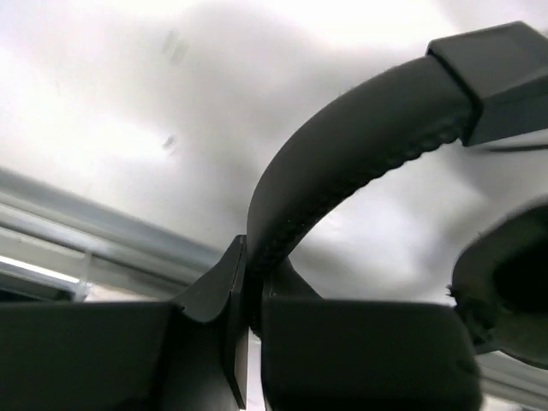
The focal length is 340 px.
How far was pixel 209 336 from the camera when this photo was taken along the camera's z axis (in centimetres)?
4.9

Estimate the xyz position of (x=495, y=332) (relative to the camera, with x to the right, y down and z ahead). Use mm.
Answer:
(109, 61, 164)

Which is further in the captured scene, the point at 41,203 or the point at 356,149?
the point at 41,203

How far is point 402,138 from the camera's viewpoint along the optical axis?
0.071 meters

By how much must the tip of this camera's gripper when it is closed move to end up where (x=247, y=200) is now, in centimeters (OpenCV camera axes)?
(-0.8, -2.1, 2.7)

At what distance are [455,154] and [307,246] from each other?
0.315 feet

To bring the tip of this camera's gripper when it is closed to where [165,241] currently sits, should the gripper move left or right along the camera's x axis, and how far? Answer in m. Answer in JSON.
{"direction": "left", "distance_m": 0.052}

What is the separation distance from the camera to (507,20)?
0.502 feet

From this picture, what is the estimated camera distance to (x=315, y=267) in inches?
8.14

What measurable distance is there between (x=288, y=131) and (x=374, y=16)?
0.061 meters

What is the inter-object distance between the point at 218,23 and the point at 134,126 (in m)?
0.057

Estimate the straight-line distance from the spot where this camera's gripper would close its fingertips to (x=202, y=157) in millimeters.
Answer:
51

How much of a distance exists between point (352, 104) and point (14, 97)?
0.451 feet

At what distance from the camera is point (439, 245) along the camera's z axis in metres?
0.215

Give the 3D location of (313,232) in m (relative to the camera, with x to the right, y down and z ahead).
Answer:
(0.023, 0.014, 0.194)

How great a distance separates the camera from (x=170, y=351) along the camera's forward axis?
0.043 m

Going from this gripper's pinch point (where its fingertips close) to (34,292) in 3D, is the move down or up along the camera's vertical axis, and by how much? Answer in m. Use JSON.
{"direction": "down", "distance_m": 0.029}

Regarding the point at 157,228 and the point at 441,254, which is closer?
the point at 157,228

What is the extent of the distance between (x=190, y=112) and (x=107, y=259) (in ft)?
0.308

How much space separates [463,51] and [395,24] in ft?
0.285

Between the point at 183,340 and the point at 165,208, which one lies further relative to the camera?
the point at 165,208

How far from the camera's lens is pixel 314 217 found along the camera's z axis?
84 millimetres

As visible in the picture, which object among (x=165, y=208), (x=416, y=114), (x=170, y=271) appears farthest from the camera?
(x=170, y=271)

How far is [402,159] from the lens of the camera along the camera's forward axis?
0.072 meters

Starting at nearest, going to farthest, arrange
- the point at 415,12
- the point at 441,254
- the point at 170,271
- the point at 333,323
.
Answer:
the point at 333,323 → the point at 415,12 → the point at 170,271 → the point at 441,254

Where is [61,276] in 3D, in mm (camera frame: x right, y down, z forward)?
(-113, 36, 177)

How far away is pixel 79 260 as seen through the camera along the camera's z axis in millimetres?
179
